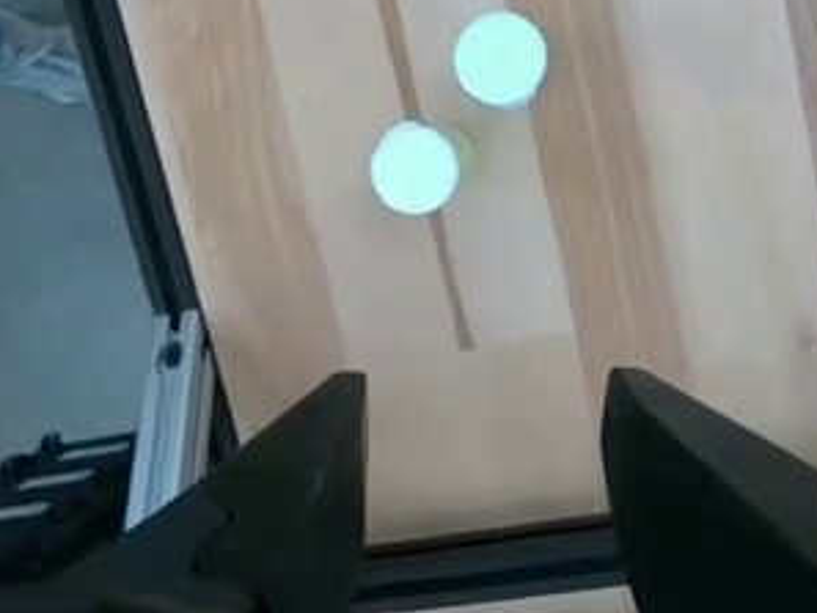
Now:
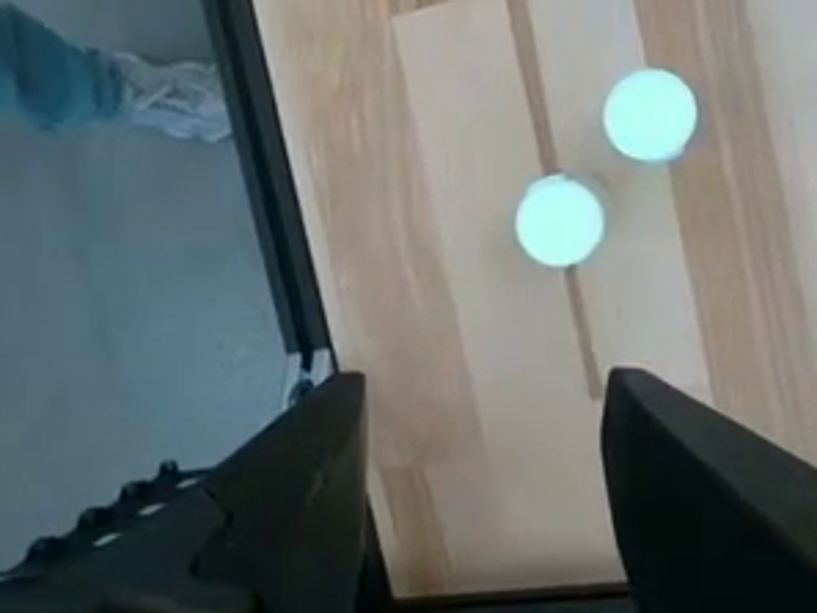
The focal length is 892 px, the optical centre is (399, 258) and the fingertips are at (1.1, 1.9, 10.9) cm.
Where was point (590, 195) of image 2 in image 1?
[444, 141]
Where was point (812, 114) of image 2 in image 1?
[666, 58]
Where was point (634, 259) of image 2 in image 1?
[494, 206]
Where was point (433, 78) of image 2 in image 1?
[292, 27]
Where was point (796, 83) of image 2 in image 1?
[650, 28]
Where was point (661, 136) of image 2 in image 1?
[513, 79]
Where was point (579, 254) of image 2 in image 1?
[435, 201]
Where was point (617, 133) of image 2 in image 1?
[468, 77]
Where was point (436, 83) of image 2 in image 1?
[295, 32]
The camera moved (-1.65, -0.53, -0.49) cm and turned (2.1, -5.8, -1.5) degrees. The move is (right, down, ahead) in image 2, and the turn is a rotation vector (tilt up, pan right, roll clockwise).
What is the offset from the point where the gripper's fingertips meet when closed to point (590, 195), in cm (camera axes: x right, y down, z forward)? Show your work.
In image 1: (444, 141)
Lens distortion: small
Corrected for the turn = (444, 141) rotated by (-2.1, 5.8, 1.5) degrees = (538, 175)
Shift in x = 538 - 590 = -52 px
Pixels from centre = 538 - 399 = 139 px
Depth = (focal length * move right - pixels from centre * move ahead) / shift = (892 * (-1.65) - 139 * (-0.49)) / (-52) = (-1471.8 - (-68.11)) / (-52) = -1403.69 / (-52) = 27.0 cm
Right of the camera = (x - centre x) * depth / focal length = (590 - 399) * 27.0 / 892 = 5.8 cm
Down from the camera = (y - centre y) * depth / focal length = (195 - 258) * 27.0 / 892 = -1.9 cm
From the fingertips = (right, down, depth) - fingertips = (5.8, -1.9, 27.0) - (1.1, 1.9, 10.9) = (4.7, -3.8, 16.1) cm
Between the fingers? no
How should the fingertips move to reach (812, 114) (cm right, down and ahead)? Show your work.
In image 1: (666, 58)
Lens distortion: small
Corrected for the turn = (666, 58) rotated by (-2.1, 5.8, 1.5) degrees = (770, 94)
Shift in x = 770 - 812 = -42 px
Pixels from centre = 770 - 399 = 371 px
Depth = (focal length * move right - pixels from centre * move ahead) / shift = (892 * (-1.65) - 371 * (-0.49)) / (-42) = (-1471.8 - (-181.79)) / (-42) = -1290.01 / (-42) = 30.7 cm
Right of the camera = (x - centre x) * depth / focal length = (812 - 399) * 30.7 / 892 = 14.2 cm
Down from the camera = (y - centre y) * depth / focal length = (114 - 258) * 30.7 / 892 = -5.0 cm
From the fingertips = (right, down, depth) - fingertips = (14.2, -5.0, 30.7) - (1.1, 1.9, 10.9) = (13.1, -6.9, 19.8) cm
Between the fingers? no
